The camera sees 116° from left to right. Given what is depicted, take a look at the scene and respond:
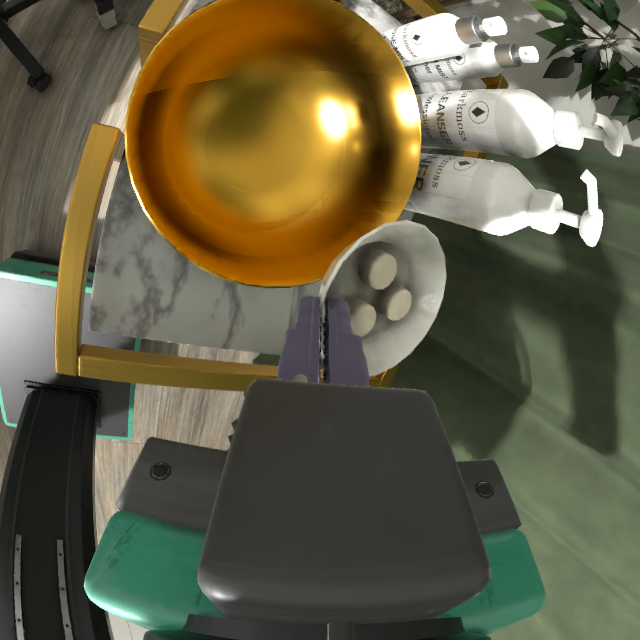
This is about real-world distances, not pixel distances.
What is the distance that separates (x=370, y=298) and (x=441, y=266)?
51 millimetres

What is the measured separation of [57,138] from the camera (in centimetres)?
51.7

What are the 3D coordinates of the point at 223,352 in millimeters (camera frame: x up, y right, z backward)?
(-111, -331, -1047)

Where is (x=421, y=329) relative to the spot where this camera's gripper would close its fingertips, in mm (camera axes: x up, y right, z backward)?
(-11, 69, -42)

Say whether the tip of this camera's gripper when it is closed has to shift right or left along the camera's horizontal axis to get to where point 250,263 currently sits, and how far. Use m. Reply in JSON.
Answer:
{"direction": "left", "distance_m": 0.048}

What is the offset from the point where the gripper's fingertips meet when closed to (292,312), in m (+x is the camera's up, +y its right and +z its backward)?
(0.003, -0.028, -0.133)

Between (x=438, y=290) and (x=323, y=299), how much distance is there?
0.305 feet

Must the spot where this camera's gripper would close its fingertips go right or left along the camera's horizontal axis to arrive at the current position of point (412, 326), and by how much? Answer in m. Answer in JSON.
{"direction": "right", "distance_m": 0.062}

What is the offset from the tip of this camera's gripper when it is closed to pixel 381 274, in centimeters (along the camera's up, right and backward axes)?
(2.1, 3.3, -0.4)

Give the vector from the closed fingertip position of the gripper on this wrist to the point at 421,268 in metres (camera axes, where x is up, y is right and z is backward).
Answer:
(0.029, 0.065, -0.029)

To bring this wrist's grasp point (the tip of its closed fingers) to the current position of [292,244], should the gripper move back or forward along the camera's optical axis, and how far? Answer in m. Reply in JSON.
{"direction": "forward", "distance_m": 0.062}

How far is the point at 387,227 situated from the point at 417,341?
91mm

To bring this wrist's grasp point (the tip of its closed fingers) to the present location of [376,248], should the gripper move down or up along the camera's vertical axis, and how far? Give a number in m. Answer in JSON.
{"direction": "up", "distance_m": 0.037}

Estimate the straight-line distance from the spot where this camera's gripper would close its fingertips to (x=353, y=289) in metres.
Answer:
0.028

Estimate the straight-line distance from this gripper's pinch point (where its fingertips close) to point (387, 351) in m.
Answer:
0.065

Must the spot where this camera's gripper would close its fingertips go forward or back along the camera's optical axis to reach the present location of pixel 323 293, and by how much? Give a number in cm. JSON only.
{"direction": "back", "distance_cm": 1.9}

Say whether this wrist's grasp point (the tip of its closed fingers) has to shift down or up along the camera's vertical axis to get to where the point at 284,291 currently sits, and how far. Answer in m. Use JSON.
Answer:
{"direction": "up", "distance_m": 0.022}

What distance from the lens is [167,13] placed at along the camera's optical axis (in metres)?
0.104

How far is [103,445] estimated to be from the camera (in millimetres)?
944

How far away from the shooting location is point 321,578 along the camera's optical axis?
0.075 ft
